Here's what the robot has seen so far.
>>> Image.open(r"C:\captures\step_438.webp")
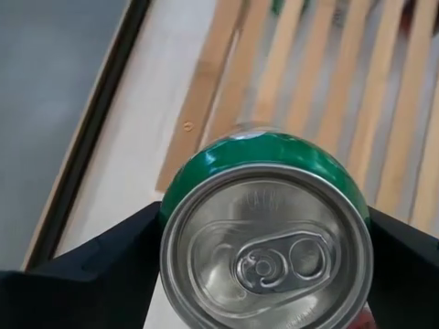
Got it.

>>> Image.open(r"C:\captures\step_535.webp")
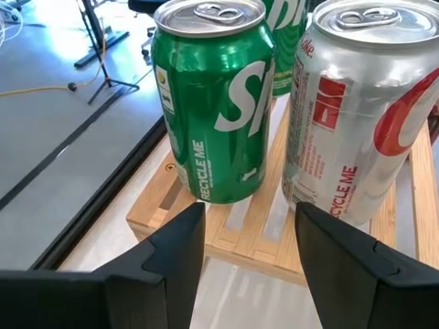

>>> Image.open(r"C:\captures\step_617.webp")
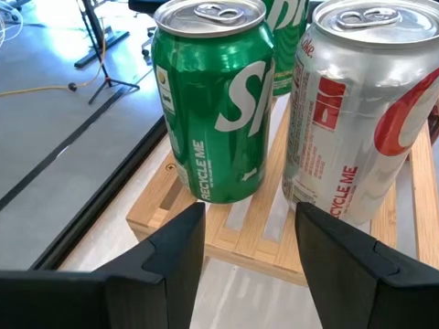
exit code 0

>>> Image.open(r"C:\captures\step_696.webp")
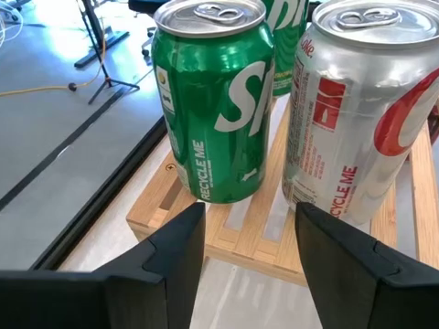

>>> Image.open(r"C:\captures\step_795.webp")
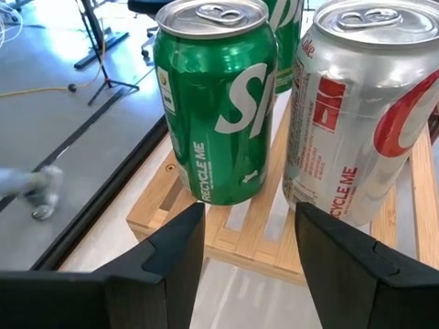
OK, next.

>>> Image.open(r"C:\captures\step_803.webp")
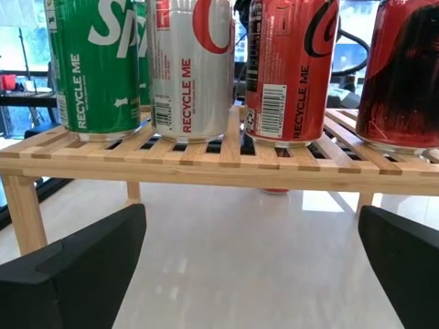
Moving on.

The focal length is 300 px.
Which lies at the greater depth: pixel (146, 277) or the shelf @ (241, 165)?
Pixel (146, 277).

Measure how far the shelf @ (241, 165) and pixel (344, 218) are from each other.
Approximately 13.9 inches.

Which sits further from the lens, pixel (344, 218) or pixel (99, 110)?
Pixel (344, 218).

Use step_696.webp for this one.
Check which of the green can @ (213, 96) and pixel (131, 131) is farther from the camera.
Pixel (131, 131).

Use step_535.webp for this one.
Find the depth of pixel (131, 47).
Approximately 113.0 inches.

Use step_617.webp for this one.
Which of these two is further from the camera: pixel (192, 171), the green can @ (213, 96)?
Pixel (192, 171).

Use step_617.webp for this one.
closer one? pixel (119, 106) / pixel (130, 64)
Pixel (119, 106).

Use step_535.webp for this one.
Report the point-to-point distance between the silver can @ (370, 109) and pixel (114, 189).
Approximately 15.6 inches.

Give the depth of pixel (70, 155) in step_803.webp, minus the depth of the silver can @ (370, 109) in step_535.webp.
3.5 inches.

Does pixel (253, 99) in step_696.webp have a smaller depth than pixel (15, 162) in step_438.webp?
Yes.

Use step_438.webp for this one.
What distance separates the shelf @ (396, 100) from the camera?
Approximately 9.5 inches.

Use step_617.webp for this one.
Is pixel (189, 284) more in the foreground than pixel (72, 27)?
Yes.

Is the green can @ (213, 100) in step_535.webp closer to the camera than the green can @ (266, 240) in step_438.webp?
No.

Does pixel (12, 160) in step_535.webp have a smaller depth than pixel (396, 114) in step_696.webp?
No.

